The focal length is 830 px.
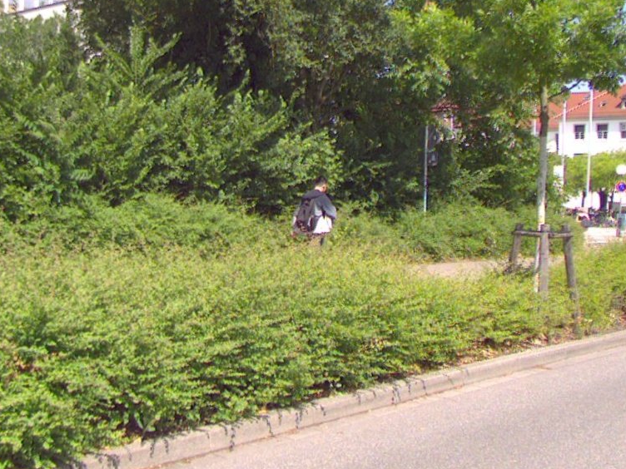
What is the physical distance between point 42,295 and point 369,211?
1317cm

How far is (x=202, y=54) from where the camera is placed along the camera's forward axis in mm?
18618

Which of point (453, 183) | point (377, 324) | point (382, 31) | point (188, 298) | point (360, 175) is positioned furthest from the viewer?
point (453, 183)

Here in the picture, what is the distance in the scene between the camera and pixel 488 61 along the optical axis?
10.3 metres

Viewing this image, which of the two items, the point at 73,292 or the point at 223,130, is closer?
the point at 73,292

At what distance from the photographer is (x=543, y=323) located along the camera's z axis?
910 centimetres

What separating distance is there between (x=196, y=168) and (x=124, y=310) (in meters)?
9.76

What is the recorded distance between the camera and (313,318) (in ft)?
19.8

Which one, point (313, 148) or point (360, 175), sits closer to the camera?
point (313, 148)

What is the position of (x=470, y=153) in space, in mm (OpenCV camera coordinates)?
(3863, -1976, 21781)

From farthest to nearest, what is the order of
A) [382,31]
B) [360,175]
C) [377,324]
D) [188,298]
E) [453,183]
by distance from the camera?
1. [453,183]
2. [360,175]
3. [382,31]
4. [377,324]
5. [188,298]

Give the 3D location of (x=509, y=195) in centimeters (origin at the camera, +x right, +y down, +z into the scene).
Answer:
(569, -116, 2599)

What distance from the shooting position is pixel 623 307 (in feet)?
38.6

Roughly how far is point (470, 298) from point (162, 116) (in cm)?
764

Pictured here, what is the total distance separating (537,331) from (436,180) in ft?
42.5

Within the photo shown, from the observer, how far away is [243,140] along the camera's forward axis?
1537 centimetres

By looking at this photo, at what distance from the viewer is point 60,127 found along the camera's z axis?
1224cm

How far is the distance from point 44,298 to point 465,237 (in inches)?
657

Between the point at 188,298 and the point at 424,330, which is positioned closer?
the point at 188,298

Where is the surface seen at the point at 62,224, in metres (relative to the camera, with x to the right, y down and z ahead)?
(-3.64, -0.13, 11.65)

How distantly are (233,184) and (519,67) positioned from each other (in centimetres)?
664

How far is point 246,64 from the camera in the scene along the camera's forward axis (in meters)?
18.7

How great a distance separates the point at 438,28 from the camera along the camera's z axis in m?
10.1
